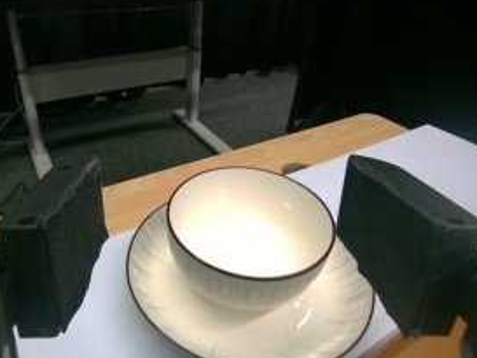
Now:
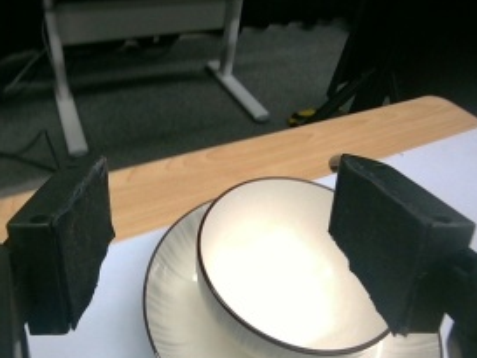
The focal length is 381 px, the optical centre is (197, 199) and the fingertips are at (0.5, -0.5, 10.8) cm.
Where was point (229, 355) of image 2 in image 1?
[206, 314]
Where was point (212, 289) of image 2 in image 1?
[191, 254]
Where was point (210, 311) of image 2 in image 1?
[189, 276]
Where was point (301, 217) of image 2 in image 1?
[255, 197]
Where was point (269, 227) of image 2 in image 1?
[231, 210]
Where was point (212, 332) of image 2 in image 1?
[188, 298]
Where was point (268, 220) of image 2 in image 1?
[229, 201]
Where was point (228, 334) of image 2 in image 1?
[205, 290]
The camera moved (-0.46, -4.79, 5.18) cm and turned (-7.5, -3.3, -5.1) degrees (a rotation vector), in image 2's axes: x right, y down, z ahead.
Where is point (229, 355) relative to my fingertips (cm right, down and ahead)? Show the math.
Match in image 1: (206, 314)
Lens distortion: small
With the camera's turn undone = (206, 314) rotated by (7.5, 3.3, 5.1) degrees = (220, 263)
Disparity in y = 263 - 355 = -92 px
Pixels from centre = 263 - 199 = 64 px
Depth = (focal length · move down - pixels from centre · move ahead) / disparity = (381 · (-4.79) - 64 · 5.18) / (-92) = (-1824.99 - 331.52) / (-92) = -2156.51 / (-92) = 23.4 cm
Right of the camera = (x - centre x) · depth / focal length = (229 - 197) · 23.4 / 381 = 2.0 cm
Down from the camera = (y - centre y) · depth / focal length = (355 - 199) · 23.4 / 381 = 9.6 cm
Offset = (right, down, depth) - fingertips = (2.0, 9.6, 23.4) - (0.5, -0.5, 10.8) = (1.5, 10.1, 12.6) cm
Is that point where the fingertips would close? no
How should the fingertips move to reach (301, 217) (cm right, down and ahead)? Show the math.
Match in image 1: (255, 197)
Lens distortion: small
With the camera's turn undone = (255, 197) rotated by (7.5, 3.3, 5.1) degrees = (280, 153)
Disparity in y = 153 - 217 = -64 px
Pixels from centre = 153 - 199 = -46 px
Depth = (focal length · move down - pixels from centre · move ahead) / disparity = (381 · (-4.79) - (-46) · 5.18) / (-64) = (-1824.99 - (-238.28)) / (-64) = -1586.71 / (-64) = 24.8 cm
Right of the camera = (x - centre x) · depth / focal length = (301 - 197) · 24.8 / 381 = 6.8 cm
Down from the camera = (y - centre y) · depth / focal length = (217 - 199) · 24.8 / 381 = 1.2 cm
Offset = (right, down, depth) - fingertips = (6.8, 1.2, 24.8) - (0.5, -0.5, 10.8) = (6.3, 1.7, 14.0) cm
Is that point where the fingertips would close? no
